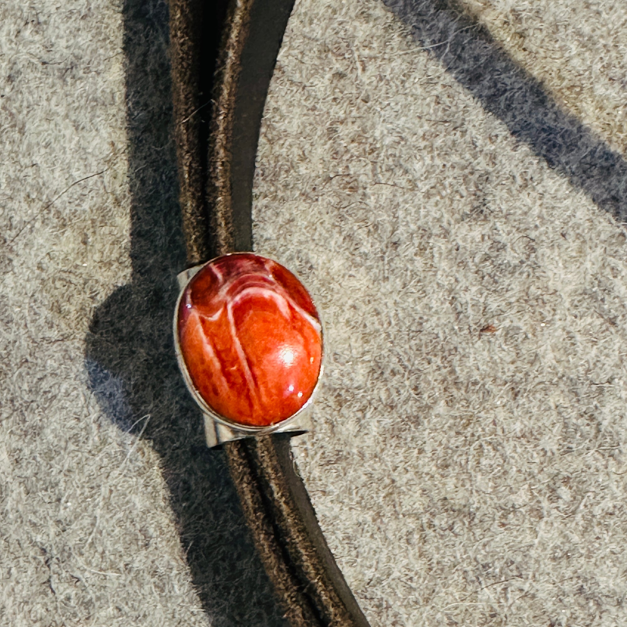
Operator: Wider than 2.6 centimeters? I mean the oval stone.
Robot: no
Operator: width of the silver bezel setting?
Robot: Something like 1.5 centimeters.
